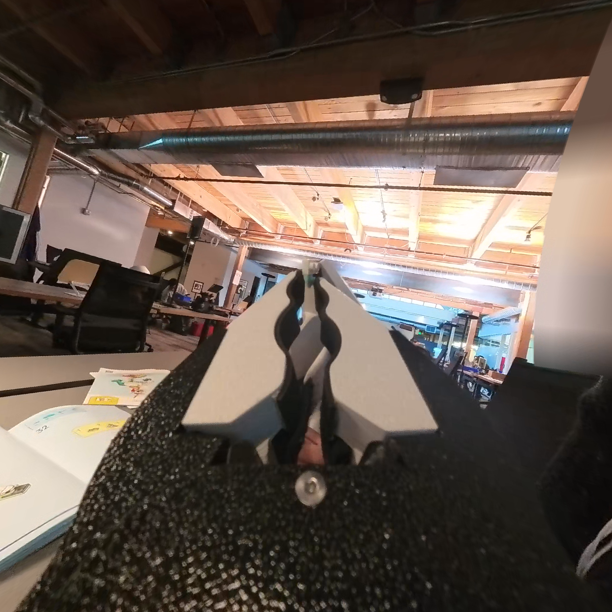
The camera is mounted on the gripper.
Prompt: From the camera's point of view, which is nearer: the smaller printed leaflet at (124, 387) or the open instruction booklet at (47, 467)?
Response: The open instruction booklet.

Prompt: does the camera sit more than 24 ft from the point at (31, 174)
Answer yes or no.
Response: No.

Prompt: Looking at this photo, what's the depth of the long ribbed metal duct at (334, 142)? I need it in feet.
Response: About 8.1 ft.

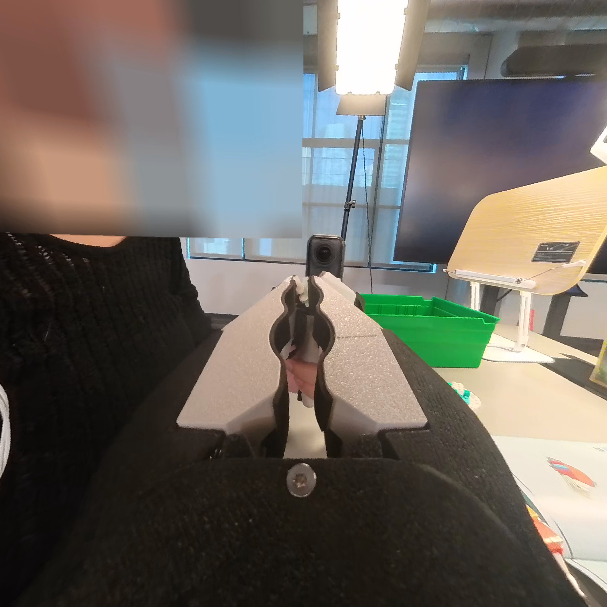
Prompt: From the camera's point of view, which is nearer: the green bin at (427, 328) or the printed sheet at (558, 476)?
Response: The printed sheet.

Prompt: does the camera sit more than 3 ft from the wooden book stand at (532, 246)
Answer yes or no.
Response: No.

Prompt: Looking at this photo, what's the depth of the point at (265, 275)? I need it in feet.
Response: About 10.3 ft.

